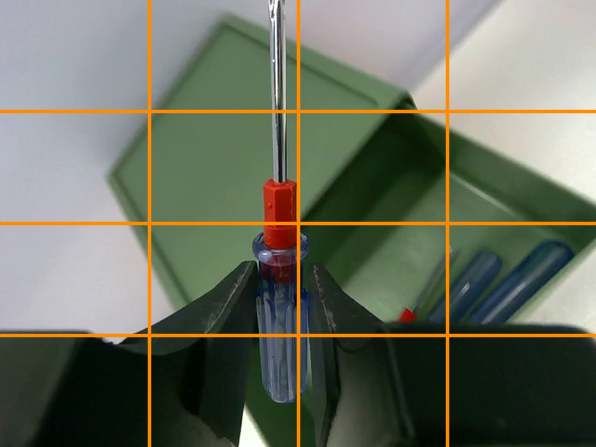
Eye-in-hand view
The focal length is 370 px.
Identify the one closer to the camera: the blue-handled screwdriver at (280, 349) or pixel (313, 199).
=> the blue-handled screwdriver at (280, 349)
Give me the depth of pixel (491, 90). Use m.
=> about 0.391 m
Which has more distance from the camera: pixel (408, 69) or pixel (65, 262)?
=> pixel (408, 69)
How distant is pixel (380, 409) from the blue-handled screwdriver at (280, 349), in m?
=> about 0.108 m
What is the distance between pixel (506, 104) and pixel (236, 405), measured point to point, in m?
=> about 0.405 m
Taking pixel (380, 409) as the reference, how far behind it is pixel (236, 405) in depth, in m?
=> about 0.062 m
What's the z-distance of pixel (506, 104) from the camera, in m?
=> about 0.376 m
